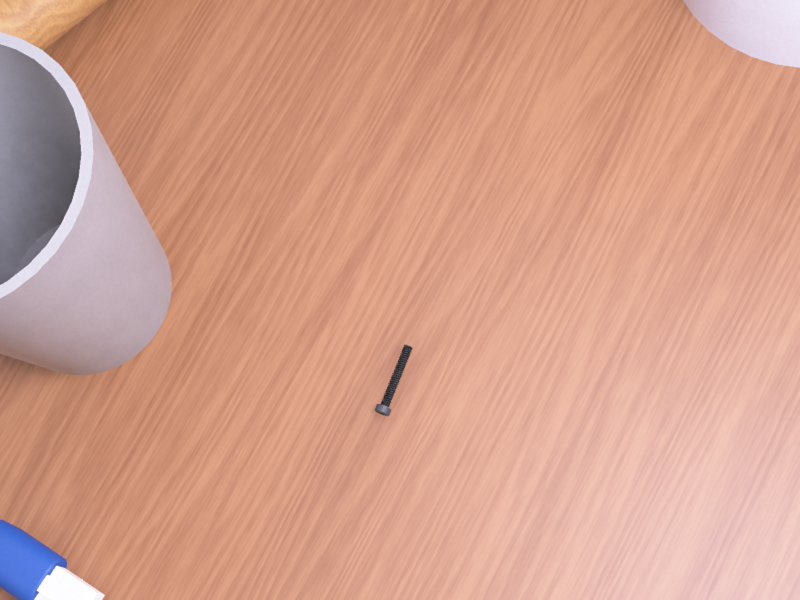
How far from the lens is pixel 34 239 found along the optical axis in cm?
42.4

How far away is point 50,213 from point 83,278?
8.6cm

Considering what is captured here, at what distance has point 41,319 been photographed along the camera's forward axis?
342 millimetres

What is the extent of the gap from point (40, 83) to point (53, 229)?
8.6cm

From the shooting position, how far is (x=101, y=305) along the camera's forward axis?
363 mm

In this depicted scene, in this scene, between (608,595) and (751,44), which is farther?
(751,44)

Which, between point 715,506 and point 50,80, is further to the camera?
point 715,506

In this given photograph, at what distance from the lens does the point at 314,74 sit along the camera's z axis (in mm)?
433

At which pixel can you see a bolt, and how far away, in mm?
(394, 382), 395 mm

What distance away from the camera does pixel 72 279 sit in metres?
0.336

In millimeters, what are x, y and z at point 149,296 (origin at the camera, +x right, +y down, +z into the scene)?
(-73, -1, 394)

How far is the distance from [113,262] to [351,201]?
0.090 meters

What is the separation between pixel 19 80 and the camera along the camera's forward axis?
1.157 feet

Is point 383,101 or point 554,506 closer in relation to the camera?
point 554,506

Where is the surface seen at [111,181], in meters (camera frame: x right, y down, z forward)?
(-0.073, -0.030, 0.342)

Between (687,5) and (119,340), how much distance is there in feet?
0.661

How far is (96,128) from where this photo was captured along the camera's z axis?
13.24 inches

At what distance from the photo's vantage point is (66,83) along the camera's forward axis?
1.084 ft
